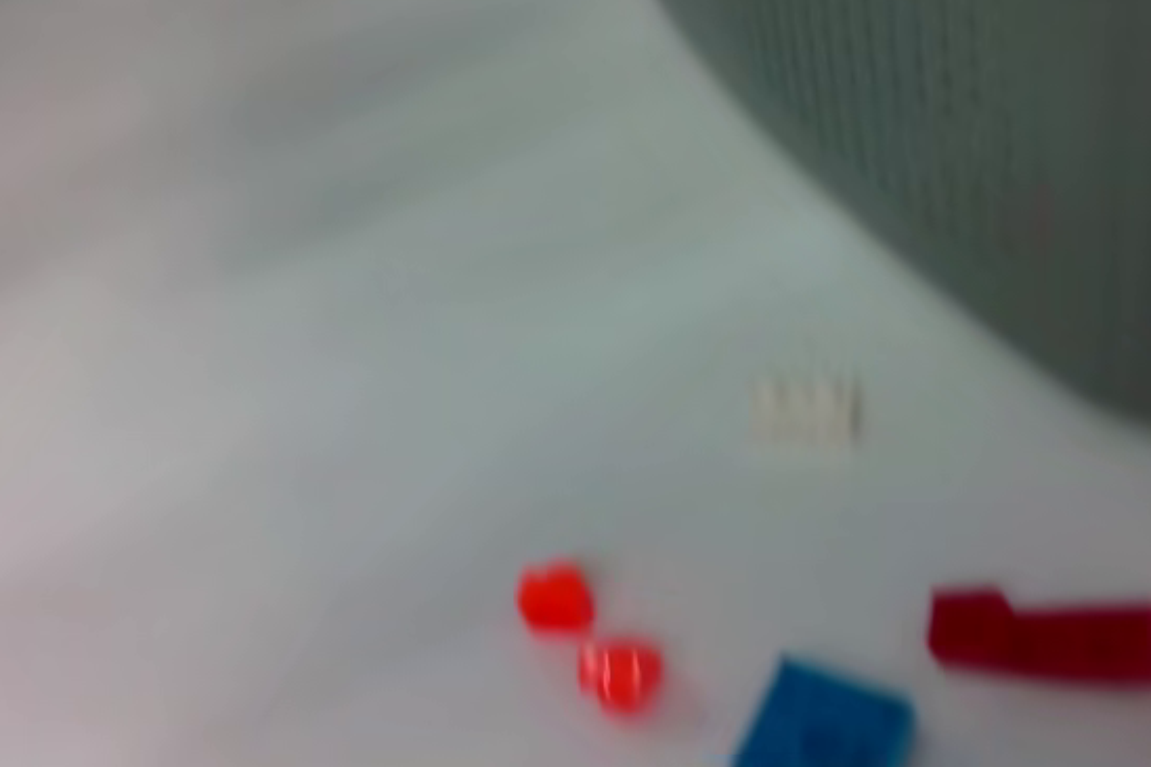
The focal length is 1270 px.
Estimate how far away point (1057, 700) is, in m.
0.286
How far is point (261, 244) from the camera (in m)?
0.467
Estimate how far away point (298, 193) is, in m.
0.483
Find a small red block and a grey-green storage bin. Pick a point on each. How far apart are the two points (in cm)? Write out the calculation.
Small red block: pixel (556, 602), depth ≈ 32.0 cm
Grey-green storage bin: pixel (1007, 26), depth ≈ 26.4 cm
Difference across the image ≈ 16.3 cm
Depth difference = 32.0 − 26.4 = 5.6 cm
Distance = √(difference across the image² + depth difference²) = √(16.3² + 5.6²) = 17.2 cm
